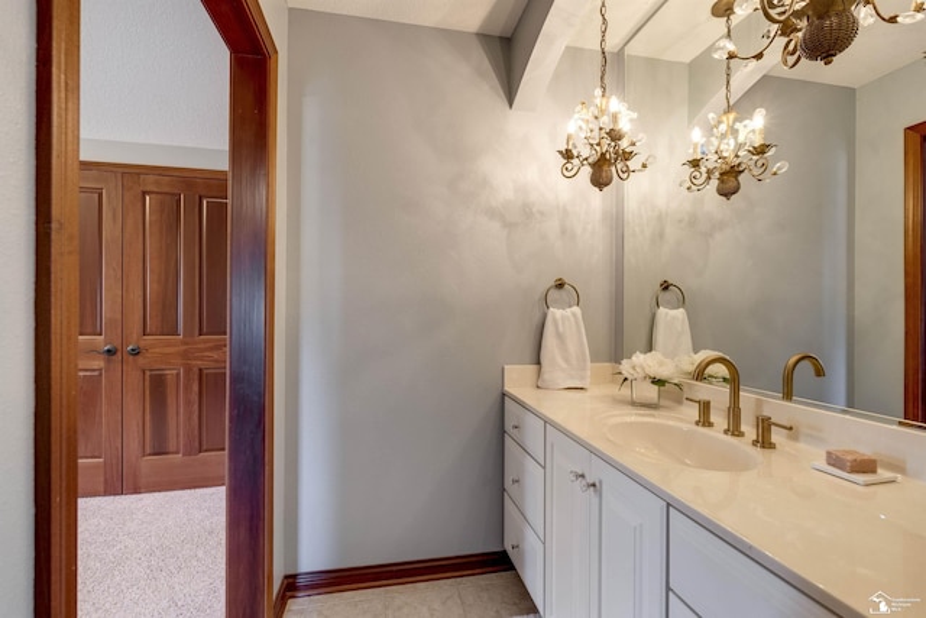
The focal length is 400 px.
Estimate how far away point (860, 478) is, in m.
0.89
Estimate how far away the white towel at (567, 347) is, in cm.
187.3
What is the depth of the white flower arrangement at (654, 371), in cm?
153.9
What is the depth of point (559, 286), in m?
1.95
